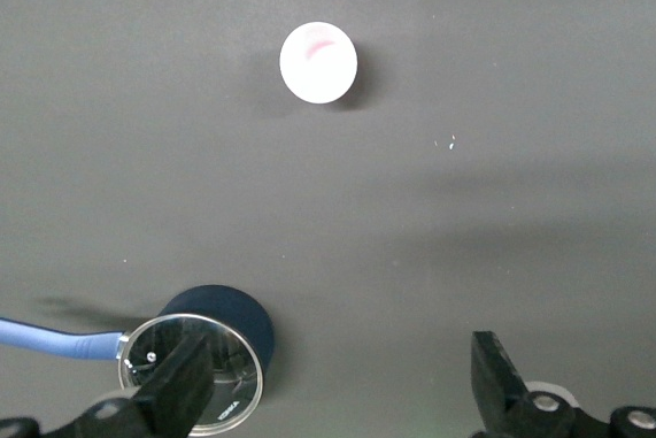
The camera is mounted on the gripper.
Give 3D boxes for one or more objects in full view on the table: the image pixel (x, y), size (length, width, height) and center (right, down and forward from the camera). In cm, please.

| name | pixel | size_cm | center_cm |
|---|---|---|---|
| white round cap | [318, 61] | [7.5, 7.1, 7.8] | [-0.5, -16.5, 46.6] |

